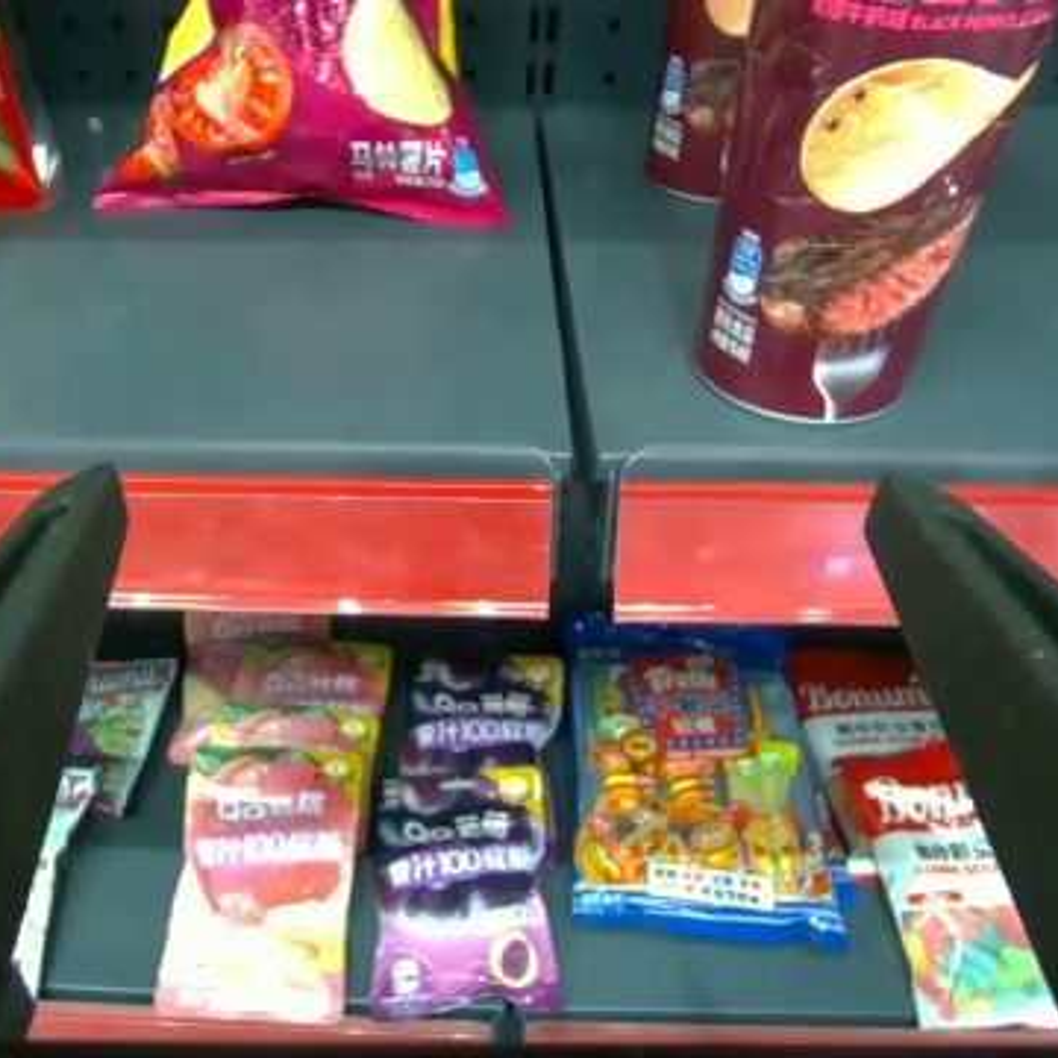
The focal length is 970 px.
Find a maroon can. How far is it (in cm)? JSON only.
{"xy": [886, 77], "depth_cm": 22.4}
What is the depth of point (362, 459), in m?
0.245
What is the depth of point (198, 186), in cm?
35.9
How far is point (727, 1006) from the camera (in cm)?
54.7
